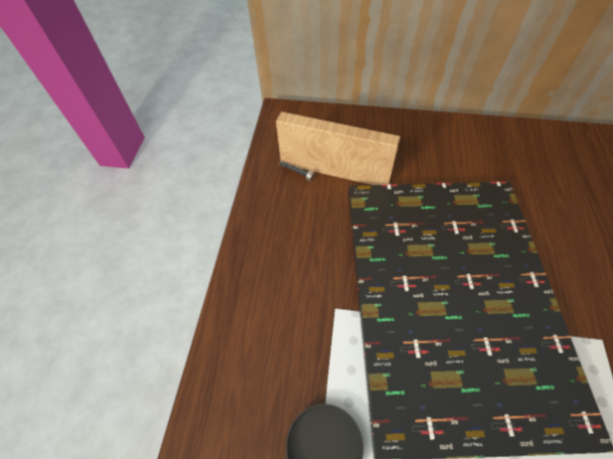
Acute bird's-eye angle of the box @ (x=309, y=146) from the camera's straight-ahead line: 70 deg
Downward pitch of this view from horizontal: 57 deg
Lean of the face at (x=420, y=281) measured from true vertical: 90 deg
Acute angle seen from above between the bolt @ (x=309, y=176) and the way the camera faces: 58 deg
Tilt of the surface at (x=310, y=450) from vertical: 90 deg
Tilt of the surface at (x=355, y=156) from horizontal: 90 deg
